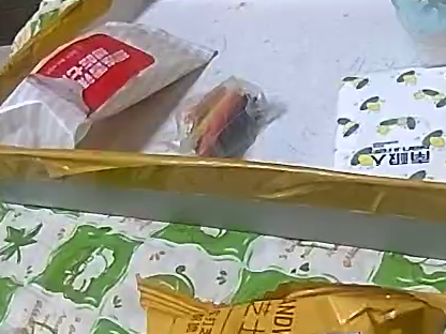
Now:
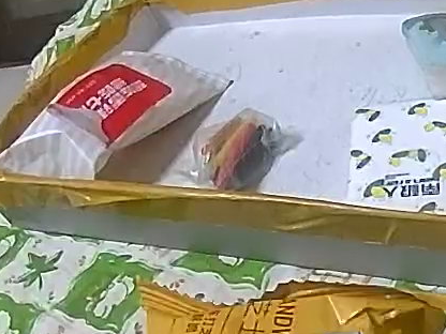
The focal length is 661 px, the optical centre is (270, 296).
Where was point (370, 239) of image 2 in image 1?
[356, 208]
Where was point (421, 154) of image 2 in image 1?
[411, 122]
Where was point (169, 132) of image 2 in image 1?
[152, 102]
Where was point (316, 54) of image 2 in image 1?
[303, 24]
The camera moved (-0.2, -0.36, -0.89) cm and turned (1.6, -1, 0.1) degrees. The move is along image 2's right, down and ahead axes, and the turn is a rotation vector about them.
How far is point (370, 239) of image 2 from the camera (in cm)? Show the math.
Match in image 1: (356, 208)
Lens distortion: small
With the camera's turn undone = (356, 208) rotated by (-1.6, 1, -0.1) degrees = (367, 226)
Parallax in y = 226 − 239 = -13 px
Pixels from centre = 226 − 296 = -70 px
Depth = (focal length × move down − pixels from centre × move ahead) / parallax = (661 × (-0.36) − (-70) × (-0.89)) / (-13) = (-237.96 − 62.3) / (-13) = -300.26 / (-13) = 23.1 cm
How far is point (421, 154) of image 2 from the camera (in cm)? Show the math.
Match in image 1: (411, 122)
Lens distortion: too large to triangulate
Depth ≈ 24.5 cm
